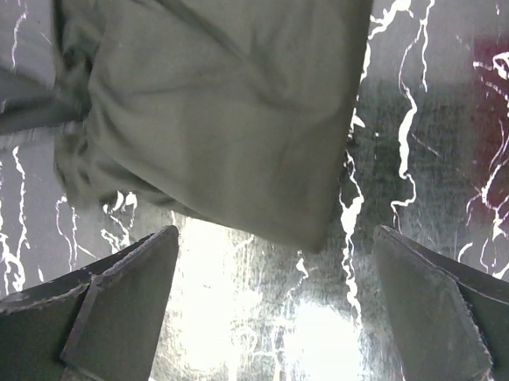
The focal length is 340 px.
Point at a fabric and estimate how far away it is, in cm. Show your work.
Pixel: (215, 83)
Edge pixels: (88, 113), (351, 113)
Apparent size = 351 - 88 = 263 px
True size ≈ 20.4 cm
Depth = focal length * true size / apparent size = 340 * 20.4 / 263 = 26.4 cm
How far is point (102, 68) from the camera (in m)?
0.268
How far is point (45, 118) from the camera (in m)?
0.232
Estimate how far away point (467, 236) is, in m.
0.242
